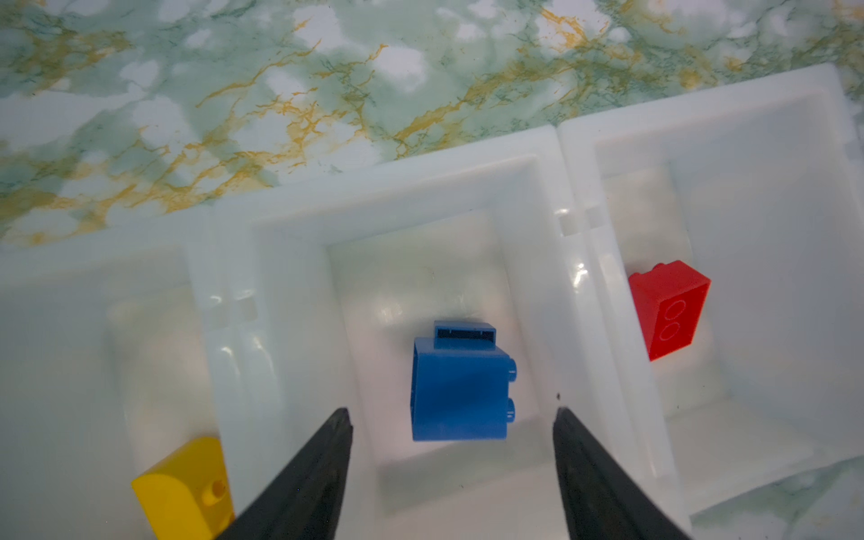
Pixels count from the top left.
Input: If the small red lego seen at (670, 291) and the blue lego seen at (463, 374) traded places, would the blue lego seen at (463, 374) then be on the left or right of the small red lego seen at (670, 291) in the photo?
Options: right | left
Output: right
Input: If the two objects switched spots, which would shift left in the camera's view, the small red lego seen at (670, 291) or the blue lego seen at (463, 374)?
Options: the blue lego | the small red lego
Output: the small red lego
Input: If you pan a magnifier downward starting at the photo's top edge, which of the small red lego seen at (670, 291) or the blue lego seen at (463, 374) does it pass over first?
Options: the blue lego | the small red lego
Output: the small red lego
